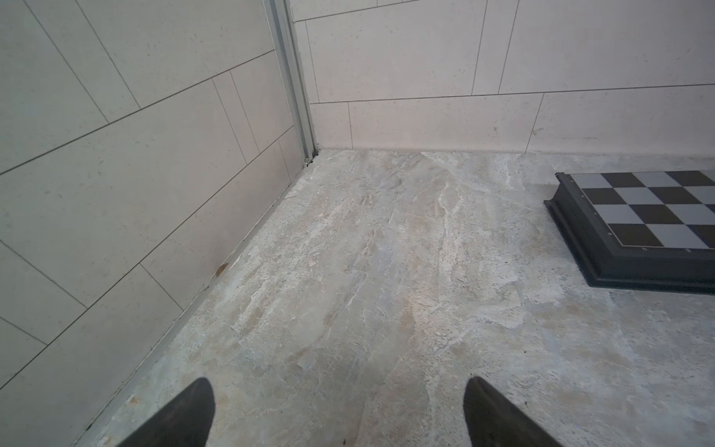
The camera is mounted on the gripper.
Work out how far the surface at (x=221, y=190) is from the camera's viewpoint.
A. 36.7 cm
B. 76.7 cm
A
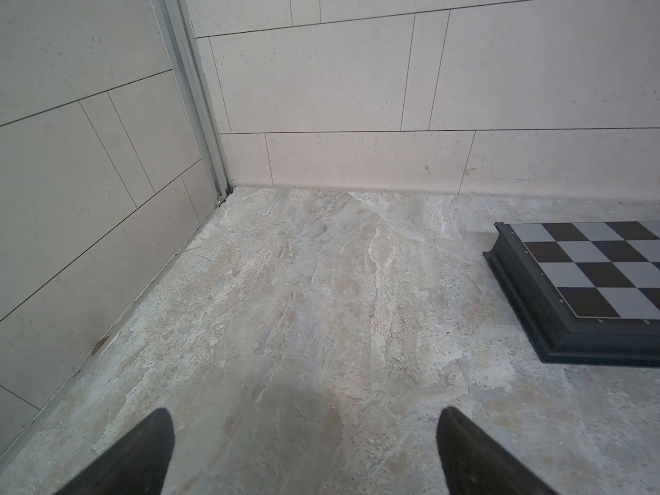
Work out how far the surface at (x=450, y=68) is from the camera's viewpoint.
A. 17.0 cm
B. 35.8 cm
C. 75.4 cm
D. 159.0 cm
B
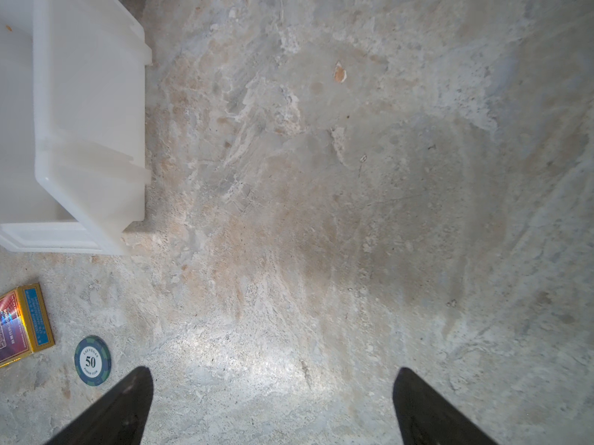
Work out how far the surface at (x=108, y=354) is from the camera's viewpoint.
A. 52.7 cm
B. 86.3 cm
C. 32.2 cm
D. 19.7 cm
D
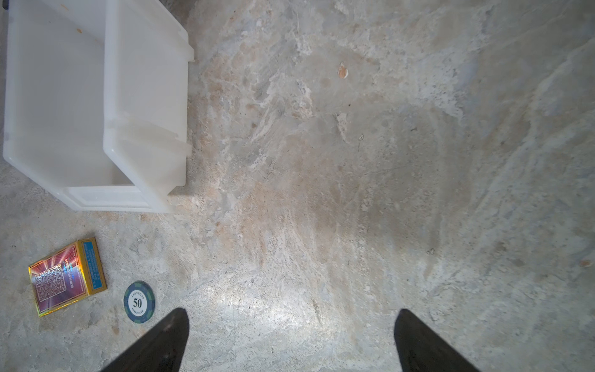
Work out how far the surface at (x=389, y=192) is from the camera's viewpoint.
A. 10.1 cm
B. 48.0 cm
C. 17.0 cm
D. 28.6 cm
C
